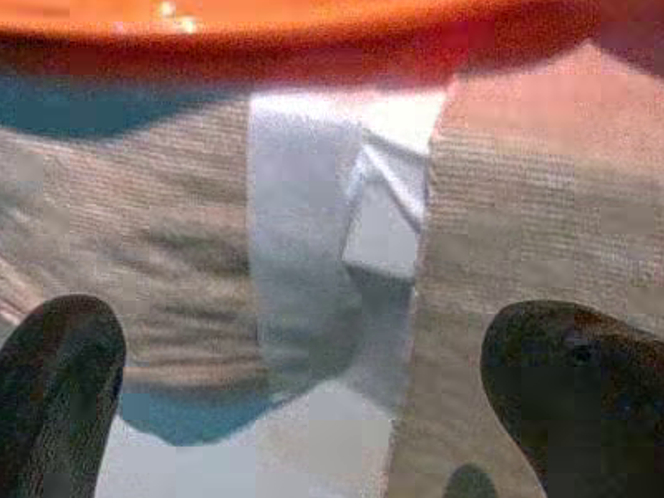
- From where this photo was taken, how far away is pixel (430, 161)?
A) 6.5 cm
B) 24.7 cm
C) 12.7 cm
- C
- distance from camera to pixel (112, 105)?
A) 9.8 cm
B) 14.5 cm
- B
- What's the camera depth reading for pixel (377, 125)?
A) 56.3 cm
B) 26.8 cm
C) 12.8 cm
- C
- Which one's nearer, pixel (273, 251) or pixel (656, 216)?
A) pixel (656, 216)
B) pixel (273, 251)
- A
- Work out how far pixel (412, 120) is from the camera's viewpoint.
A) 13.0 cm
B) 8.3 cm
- A
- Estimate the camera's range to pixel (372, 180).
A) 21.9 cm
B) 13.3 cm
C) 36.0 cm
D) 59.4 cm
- B
